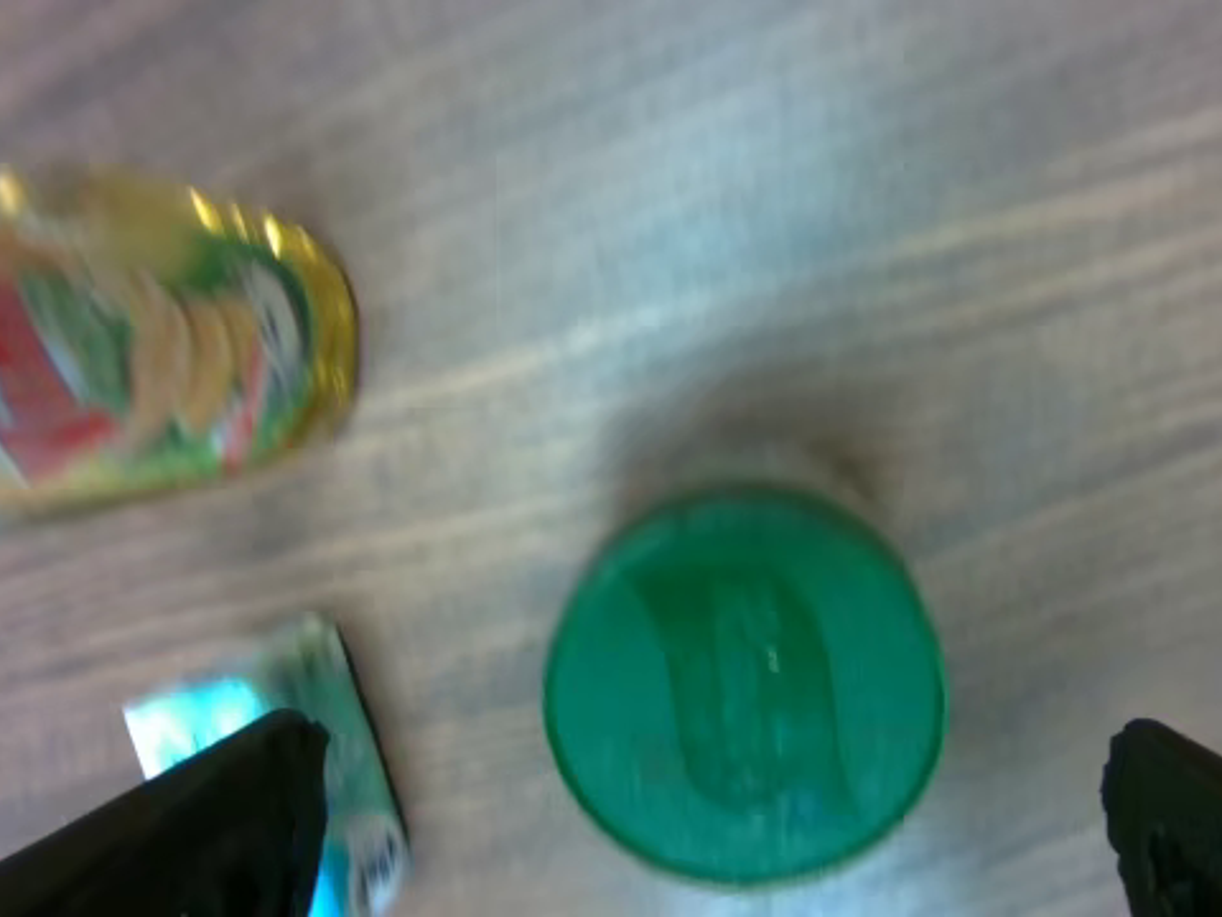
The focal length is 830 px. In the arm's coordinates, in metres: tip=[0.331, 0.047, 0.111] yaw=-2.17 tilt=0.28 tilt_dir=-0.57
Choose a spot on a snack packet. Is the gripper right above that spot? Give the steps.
Snack packet: at (143, 314)
Going straight down, the gripper lands at: (735, 647)
Gap right in the image ≈ -0.100 m
Gap up in the image ≈ 0.050 m
Image right, in the arm's axes = (cos(yaw), sin(yaw)) = (cos(-2.17), sin(-2.17)) = (-0.564, -0.826)
Image up, in the arm's axes = (-sin(yaw), cos(yaw)) = (0.826, -0.564)
Move = gap right × image right + gap up × image up = -0.100 × (-0.564, -0.826) + 0.050 × (0.826, -0.564) = (0.098, 0.054) m
Goal = tip + move = (0.331, 0.047) + (0.098, 0.054) = (0.429, 0.101) m
Length of the move = √(0.098² + 0.054²) = 0.112 m
Lined up (within 0.02 m)? 0.112 ≥ 0.02, so no
